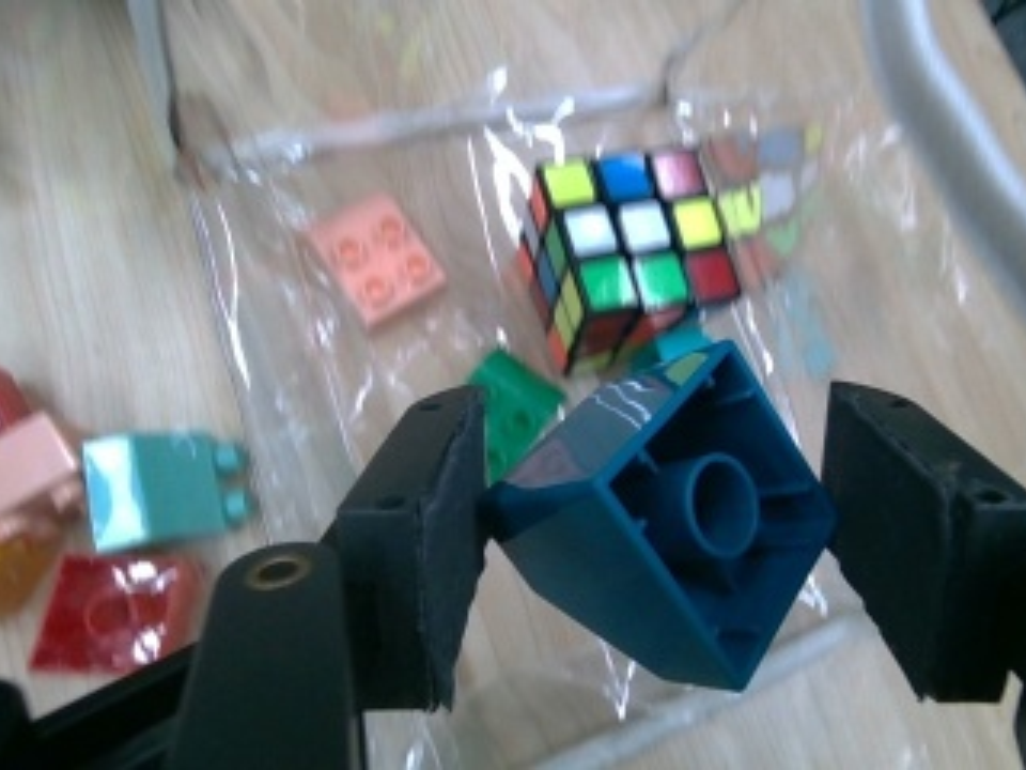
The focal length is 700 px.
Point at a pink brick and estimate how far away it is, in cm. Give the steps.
Position in the image: (376, 255)
Endpoints: (348, 210), (410, 307)
Span in the image = √((410 - 348)² + (307 - 210)²) = 115 px
Physical span ≈ 4.0 cm
Depth = focal length · physical span / span in the image = 700 · 4.0 / 115 = 24.3 cm
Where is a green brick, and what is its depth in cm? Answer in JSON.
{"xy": [514, 399], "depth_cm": 23.7}
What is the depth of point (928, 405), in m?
0.31
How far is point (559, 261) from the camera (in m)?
0.23
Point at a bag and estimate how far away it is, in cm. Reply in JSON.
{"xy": [280, 364], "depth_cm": 24.1}
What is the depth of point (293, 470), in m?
0.23
